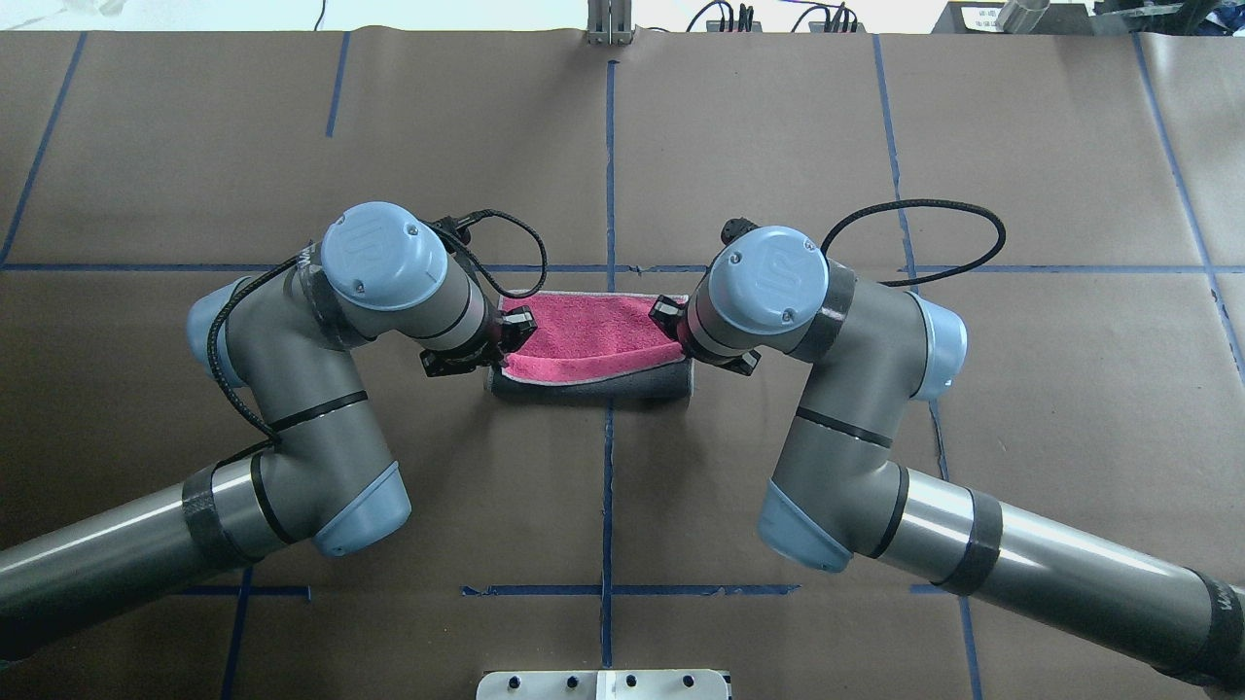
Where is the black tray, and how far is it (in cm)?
(957, 18), 110.5 cm
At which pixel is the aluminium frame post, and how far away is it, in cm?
(609, 21), 99.2 cm
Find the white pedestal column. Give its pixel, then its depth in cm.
(491, 684), 70.9 cm
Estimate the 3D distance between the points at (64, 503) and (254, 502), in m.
0.49
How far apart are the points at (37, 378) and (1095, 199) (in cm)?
139.2
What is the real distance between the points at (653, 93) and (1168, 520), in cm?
84.8
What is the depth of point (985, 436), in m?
0.82
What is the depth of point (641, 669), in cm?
71.7
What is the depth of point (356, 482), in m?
0.50
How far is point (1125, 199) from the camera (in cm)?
94.0
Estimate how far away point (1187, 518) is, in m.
0.79
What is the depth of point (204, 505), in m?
0.48
